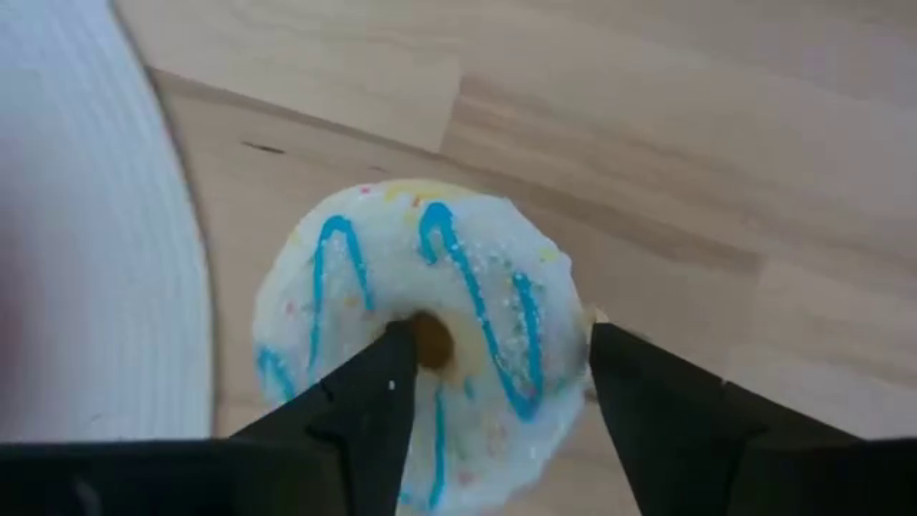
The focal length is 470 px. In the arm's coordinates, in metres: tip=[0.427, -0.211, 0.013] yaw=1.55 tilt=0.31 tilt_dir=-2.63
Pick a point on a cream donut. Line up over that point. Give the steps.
Cream donut: pixel (423, 323)
Where the gripper would land: (504, 339)
Error right in the picture ≈ -0.017 m
Error up in the picture ≈ 0.006 m
Picture right, in the arm's axes = (cos(yaw), sin(yaw)) = (cos(1.55), sin(1.55)) = (0.021, 1.000)
Picture up, in the arm's axes = (-sin(yaw), cos(yaw)) = (-1.000, 0.021)
Move = error right * picture right + error up * picture up = -0.017 * (0.021, 1.000) + 0.006 * (-1.000, 0.021) = (-0.006, -0.017) m
Goal = tip + move = (0.427, -0.211) + (-0.006, -0.017) = (0.421, -0.228) m
Length of the move = sqrt((-0.006)^2 + (-0.017)^2) = 0.018 m
Already lined up (within 0.02 m)? 0.018 < 0.02, so yes
